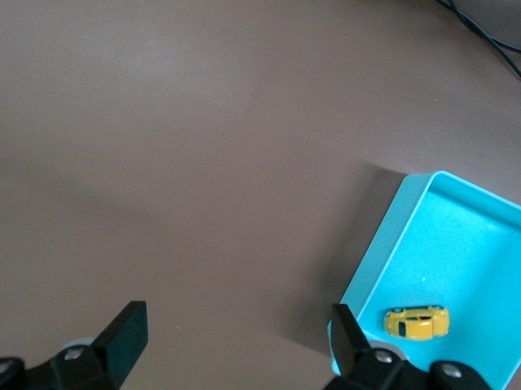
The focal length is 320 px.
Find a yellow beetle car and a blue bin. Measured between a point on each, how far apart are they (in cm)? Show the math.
Yellow beetle car: pixel (424, 322), depth ~ 50.5 cm
Blue bin: pixel (445, 245), depth ~ 52.5 cm
Offset in the image plane ~ 13.0 cm
Depth offset = 52.5 - 50.5 = 2.0 cm
Straight-line distance = sqrt(offset in the image plane**2 + depth offset**2) = sqrt(13.0**2 + 2.0**2) = 13.2 cm
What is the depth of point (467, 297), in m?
0.536
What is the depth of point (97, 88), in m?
0.505
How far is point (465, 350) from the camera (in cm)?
50.9
